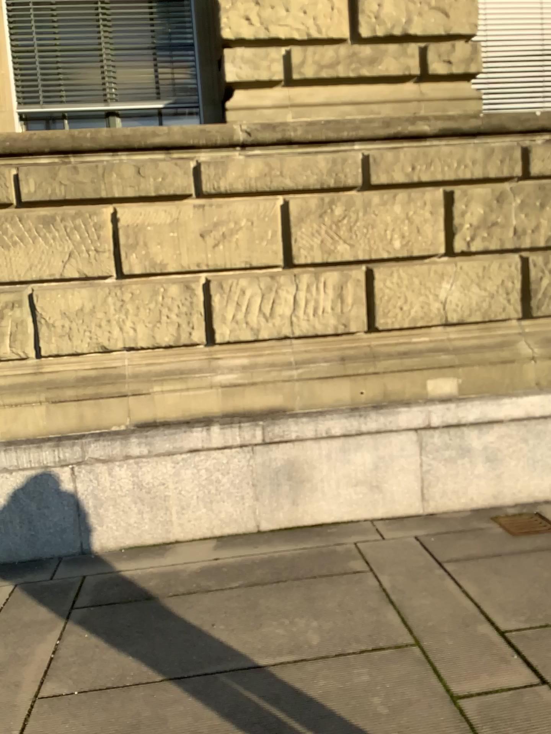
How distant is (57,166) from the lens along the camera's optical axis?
3988 millimetres

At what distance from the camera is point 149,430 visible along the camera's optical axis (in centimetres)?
409

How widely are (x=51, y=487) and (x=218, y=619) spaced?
1550mm

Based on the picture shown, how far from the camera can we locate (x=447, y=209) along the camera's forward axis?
14.2 ft

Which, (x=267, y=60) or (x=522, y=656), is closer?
(x=522, y=656)

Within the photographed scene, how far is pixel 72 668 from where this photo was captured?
2.70 meters

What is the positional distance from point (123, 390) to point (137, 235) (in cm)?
105

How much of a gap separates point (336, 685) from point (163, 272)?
275cm

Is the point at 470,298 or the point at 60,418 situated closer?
the point at 60,418

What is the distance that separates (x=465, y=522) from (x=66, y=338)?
2957 millimetres

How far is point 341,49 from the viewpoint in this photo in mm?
4203

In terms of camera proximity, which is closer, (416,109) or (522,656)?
(522,656)

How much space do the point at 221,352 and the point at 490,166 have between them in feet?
7.52

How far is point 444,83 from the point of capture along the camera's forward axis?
14.3 ft

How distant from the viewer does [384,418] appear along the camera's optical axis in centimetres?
418

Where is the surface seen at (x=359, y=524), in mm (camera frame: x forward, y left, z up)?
(4141, -577, -1135)

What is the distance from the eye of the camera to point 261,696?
94.2 inches

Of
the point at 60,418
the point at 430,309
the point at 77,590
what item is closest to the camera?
the point at 77,590

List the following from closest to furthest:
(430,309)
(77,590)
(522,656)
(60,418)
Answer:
1. (522,656)
2. (77,590)
3. (60,418)
4. (430,309)

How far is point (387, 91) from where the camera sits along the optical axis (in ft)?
14.0

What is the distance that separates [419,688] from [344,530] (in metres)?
1.66

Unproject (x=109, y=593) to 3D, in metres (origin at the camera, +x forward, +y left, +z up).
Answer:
(3.37, 0.92, -1.30)

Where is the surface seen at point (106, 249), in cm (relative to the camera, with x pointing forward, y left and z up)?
(406, 113, 74)
